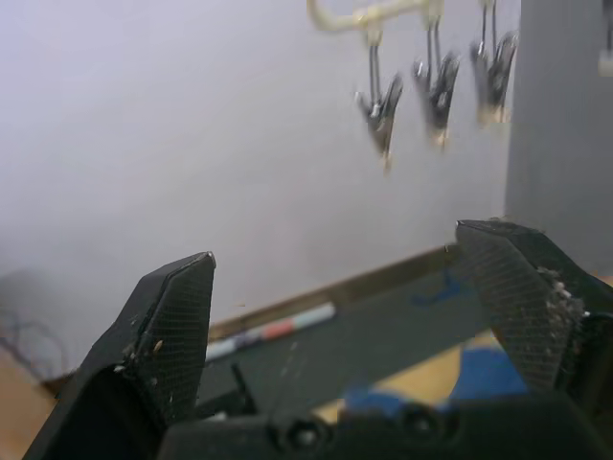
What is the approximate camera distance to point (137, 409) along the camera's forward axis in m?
0.066

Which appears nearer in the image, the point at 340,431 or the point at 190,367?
the point at 340,431

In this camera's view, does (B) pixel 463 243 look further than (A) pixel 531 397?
Yes

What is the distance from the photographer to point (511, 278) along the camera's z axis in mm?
78

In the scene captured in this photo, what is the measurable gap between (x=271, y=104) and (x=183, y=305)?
0.792 meters

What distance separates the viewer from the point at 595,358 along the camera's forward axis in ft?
0.199

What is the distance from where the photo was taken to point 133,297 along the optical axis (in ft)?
0.253

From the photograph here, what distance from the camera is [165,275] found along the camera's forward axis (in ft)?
0.270

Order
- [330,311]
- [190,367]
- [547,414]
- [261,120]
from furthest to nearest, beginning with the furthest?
[330,311] > [261,120] > [190,367] > [547,414]

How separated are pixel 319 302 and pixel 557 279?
1.072 meters

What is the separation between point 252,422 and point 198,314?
0.123 ft

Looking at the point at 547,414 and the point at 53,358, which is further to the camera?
the point at 53,358

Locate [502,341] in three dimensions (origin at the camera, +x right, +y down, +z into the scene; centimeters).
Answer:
(4.3, 2.5, 8.4)

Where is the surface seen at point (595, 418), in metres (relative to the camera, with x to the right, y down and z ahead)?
(0.046, 0.030, 0.060)

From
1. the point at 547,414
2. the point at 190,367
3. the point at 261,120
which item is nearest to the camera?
the point at 547,414

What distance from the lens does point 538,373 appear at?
0.071m

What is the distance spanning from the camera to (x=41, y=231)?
829mm

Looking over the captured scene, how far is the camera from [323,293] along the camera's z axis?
3.632ft

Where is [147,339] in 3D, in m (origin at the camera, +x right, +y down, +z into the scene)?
(-0.029, 0.019, 0.065)

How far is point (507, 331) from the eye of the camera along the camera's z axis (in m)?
0.082

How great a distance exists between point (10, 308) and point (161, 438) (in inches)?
43.11

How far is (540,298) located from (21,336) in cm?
119.6

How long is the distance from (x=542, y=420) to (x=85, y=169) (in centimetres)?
91.8
